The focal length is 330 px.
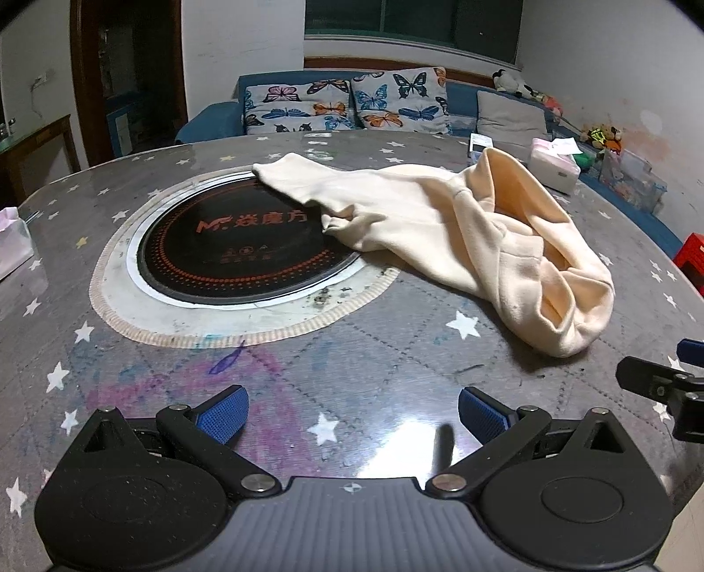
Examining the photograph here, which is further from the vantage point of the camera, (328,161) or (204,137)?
(204,137)

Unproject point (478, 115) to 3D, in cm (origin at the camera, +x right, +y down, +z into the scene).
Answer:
(85.6, -133.5, 184.8)

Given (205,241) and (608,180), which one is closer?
(205,241)

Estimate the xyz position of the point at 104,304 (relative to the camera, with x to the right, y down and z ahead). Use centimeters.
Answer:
(-19.9, -0.4, 20.6)

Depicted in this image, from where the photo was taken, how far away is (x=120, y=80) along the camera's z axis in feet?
7.391

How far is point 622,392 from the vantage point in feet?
0.553

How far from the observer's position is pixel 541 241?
209mm

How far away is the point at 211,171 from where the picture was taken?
39.3 cm

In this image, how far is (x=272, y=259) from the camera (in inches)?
10.08

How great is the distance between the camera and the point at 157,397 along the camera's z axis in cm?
15.7

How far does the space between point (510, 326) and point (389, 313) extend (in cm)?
8.2

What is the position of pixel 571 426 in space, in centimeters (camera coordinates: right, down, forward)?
(6.9, 3.7, 8.2)

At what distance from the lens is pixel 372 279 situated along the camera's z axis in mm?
240

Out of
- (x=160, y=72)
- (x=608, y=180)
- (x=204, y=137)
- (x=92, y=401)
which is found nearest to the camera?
(x=92, y=401)

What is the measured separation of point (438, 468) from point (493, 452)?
0.269ft

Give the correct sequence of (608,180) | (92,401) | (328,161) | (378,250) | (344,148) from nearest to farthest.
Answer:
(92,401) → (378,250) → (328,161) → (344,148) → (608,180)

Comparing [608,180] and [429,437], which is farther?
[608,180]

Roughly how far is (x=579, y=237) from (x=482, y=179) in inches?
4.33

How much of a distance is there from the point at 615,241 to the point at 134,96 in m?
4.027

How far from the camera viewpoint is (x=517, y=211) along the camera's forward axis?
11.53 inches

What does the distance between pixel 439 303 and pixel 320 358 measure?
93 mm

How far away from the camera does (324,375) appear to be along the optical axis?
0.177 metres

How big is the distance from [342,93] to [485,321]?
1882 mm
